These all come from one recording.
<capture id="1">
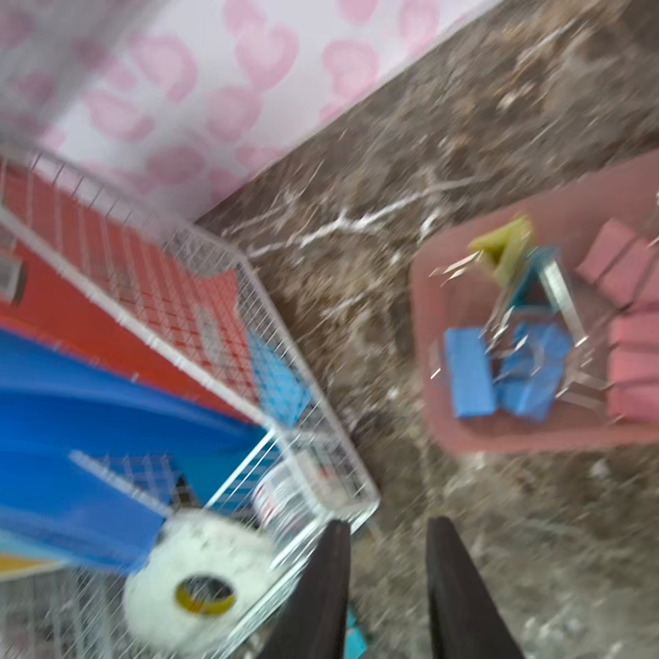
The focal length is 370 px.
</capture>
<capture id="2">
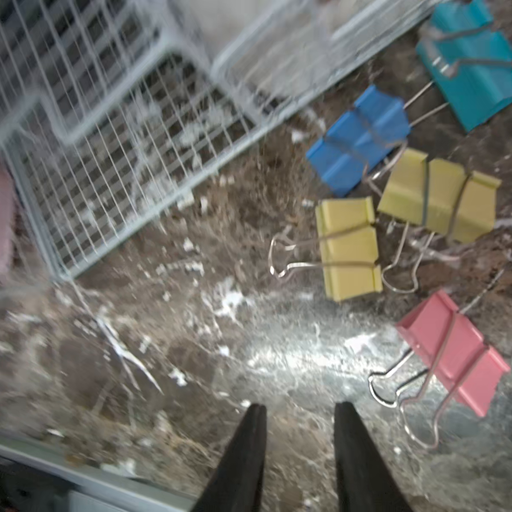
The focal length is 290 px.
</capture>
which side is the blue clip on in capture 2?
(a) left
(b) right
b
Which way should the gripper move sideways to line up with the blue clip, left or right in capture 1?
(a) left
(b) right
b
